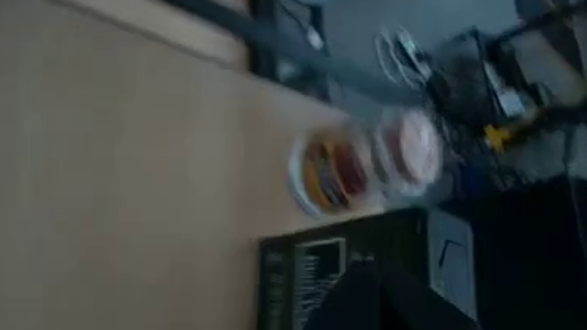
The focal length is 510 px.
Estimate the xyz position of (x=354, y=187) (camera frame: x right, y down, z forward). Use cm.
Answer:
(2.7, 1.0, 22.4)

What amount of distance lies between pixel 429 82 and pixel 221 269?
218.3cm

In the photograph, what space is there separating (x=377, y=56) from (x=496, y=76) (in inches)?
31.13

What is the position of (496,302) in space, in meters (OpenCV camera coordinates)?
(0.749, 0.507, 1.827)

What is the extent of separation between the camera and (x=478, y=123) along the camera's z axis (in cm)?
230.7

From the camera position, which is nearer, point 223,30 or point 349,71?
point 223,30

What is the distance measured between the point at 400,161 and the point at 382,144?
0.035 feet

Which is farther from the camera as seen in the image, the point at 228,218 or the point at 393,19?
the point at 393,19

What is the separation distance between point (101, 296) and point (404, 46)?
2149 mm

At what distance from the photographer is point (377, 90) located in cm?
25.6

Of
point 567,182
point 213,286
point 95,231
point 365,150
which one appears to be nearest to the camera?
point 95,231

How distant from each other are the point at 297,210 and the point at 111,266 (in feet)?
0.300

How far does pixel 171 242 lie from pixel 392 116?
105mm

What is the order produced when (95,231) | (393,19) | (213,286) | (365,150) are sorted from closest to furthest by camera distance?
1. (95,231)
2. (213,286)
3. (365,150)
4. (393,19)

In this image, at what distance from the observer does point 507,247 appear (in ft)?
5.939

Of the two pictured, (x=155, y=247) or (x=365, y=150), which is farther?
(x=365, y=150)

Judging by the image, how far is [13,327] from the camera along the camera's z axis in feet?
0.479

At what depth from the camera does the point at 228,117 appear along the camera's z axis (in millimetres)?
221

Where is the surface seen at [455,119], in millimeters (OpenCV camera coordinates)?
(748, -210, 2342)

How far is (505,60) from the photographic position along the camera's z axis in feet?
8.484

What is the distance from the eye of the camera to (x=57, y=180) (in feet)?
0.541

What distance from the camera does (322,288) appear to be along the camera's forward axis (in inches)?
7.07

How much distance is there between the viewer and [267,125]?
0.237m
